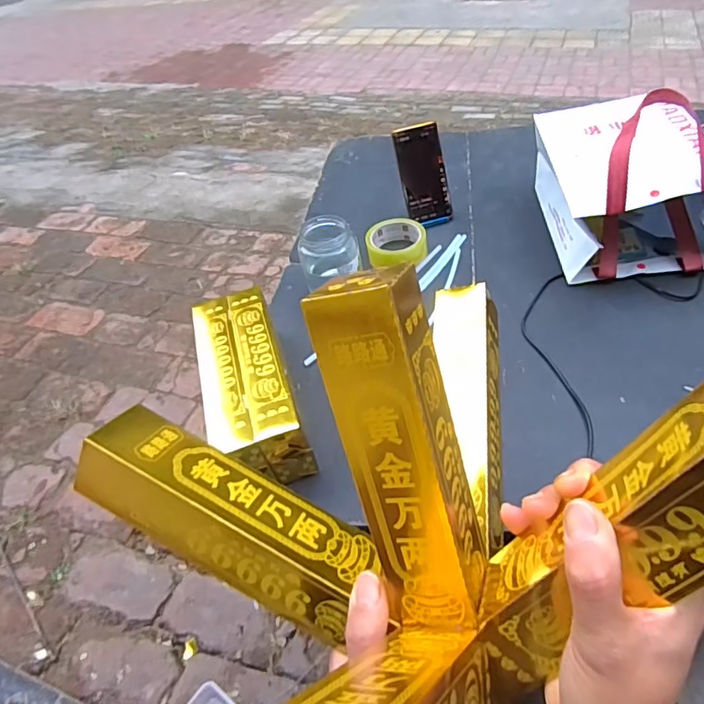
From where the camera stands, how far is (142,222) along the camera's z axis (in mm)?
1869

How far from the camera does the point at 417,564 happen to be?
0.871 feet

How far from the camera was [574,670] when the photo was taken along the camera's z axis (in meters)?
0.222

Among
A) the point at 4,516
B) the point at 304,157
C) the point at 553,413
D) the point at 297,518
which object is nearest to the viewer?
the point at 297,518

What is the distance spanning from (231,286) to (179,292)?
0.170 metres

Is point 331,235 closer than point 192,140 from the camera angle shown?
Yes

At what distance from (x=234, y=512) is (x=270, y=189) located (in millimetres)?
1780

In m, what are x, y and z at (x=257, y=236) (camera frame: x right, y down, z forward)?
(-0.309, -0.402, 1.739)

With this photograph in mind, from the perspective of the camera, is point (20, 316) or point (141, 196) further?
point (141, 196)

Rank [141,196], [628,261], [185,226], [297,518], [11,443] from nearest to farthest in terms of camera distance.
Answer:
1. [297,518]
2. [628,261]
3. [11,443]
4. [185,226]
5. [141,196]

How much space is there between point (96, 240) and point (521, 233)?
1.579m

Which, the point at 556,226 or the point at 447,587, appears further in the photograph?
the point at 556,226

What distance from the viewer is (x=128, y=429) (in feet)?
1.104

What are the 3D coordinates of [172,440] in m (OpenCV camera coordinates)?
(-0.107, 0.051, 0.337)

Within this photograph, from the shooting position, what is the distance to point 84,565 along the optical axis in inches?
43.68

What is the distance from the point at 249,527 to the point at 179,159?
2.306m

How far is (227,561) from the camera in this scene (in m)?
0.314

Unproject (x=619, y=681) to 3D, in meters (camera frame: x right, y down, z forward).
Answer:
(0.108, 0.130, 0.211)

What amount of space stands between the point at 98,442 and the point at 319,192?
0.723 m

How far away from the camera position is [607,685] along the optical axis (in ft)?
0.697

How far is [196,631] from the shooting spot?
39.12 inches

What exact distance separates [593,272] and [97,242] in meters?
1.698

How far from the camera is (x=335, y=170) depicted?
38.70 inches
